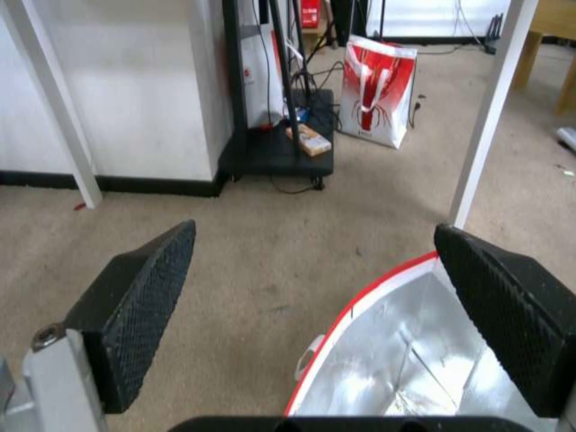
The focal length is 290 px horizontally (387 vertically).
The spot at pixel 464,47 is at a depth of 248 cm.
The spot at pixel 423,131 and the spot at pixel 554,64 are 155 cm apart.
The picture puts the spot at pixel 48,251 at a depth of 86 cm.
The camera depth at the spot at pixel 554,64 is 207 cm.
The picture puts the spot at pixel 495,167 at a depth of 113 cm.
When the spot at pixel 419,120 and the spot at pixel 544,66 are compared by distance to the camera, the closer is the spot at pixel 419,120.
From where the picture was taken, the spot at pixel 423,131 is about 136 cm away.
